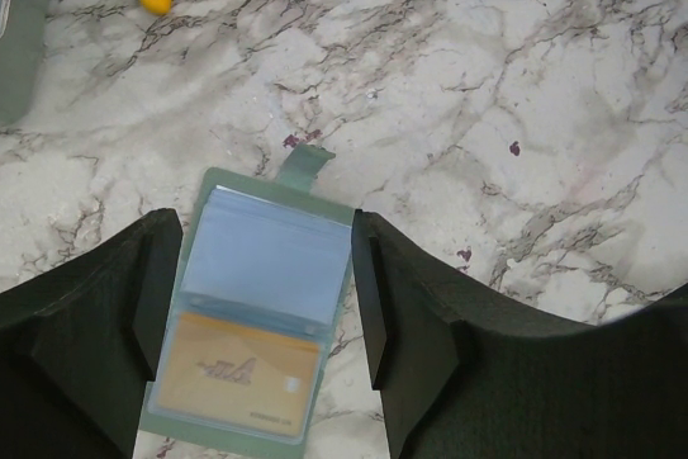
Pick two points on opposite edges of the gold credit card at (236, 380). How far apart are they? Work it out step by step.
Physical size ~ 5.6 cm
Edges: (227, 423), (248, 327)
Apparent size = sqrt((248 - 227)**2 + (423 - 327)**2) = 98 px
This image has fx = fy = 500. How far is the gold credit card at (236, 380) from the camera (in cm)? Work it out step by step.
Depth = focal length * physical size / apparent size = 500 * 5.6 / 98 = 28.6 cm
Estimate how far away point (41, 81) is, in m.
0.297
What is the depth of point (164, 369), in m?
0.285
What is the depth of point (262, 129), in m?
0.313
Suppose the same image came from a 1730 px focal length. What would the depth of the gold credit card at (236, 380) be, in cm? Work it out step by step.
Depth = focal length * physical size / apparent size = 1730 * 5.6 / 98 = 98.9 cm
